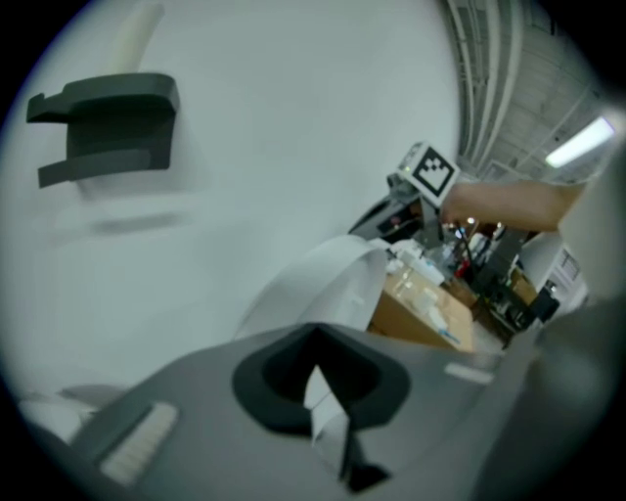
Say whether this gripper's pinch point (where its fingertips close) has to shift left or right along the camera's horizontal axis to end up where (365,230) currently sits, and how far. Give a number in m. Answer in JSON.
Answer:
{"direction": "right", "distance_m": 0.074}

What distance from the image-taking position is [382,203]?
0.244 metres

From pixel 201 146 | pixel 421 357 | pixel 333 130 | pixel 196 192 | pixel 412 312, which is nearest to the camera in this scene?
pixel 421 357

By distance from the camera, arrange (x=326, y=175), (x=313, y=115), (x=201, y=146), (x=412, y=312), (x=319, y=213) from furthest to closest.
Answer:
(x=412, y=312)
(x=319, y=213)
(x=326, y=175)
(x=313, y=115)
(x=201, y=146)

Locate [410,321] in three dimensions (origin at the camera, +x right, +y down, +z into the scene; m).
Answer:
(0.454, 0.336, 0.590)

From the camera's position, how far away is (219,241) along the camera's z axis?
0.834 feet

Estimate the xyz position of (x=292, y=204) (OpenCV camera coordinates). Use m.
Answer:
(-0.050, -0.107, 0.324)

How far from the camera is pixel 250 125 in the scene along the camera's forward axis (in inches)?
7.11

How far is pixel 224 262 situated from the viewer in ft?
0.934

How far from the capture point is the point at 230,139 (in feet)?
0.574

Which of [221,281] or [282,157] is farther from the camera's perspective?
[221,281]

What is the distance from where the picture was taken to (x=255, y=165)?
226 millimetres

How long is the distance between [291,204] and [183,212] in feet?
0.703

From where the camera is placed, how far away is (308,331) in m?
0.096

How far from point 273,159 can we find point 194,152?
13.3 centimetres

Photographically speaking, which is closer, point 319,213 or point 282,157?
point 282,157

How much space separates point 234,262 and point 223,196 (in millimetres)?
147

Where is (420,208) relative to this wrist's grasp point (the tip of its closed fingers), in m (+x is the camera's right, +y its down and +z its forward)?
(0.143, -0.114, 0.071)

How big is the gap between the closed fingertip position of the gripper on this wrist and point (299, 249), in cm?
32.3

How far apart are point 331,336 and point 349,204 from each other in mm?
445

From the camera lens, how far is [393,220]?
20.6cm

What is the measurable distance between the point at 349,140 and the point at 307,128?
0.135m

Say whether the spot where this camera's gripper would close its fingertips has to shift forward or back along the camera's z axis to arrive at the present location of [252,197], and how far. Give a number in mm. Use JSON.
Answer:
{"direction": "forward", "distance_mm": 145}

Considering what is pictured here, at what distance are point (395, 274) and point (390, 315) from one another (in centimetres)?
32.6

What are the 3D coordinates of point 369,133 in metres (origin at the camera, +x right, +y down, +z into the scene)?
(0.156, -0.338, 0.342)

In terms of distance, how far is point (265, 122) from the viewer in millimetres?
190

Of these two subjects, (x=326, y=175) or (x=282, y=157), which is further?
(x=326, y=175)
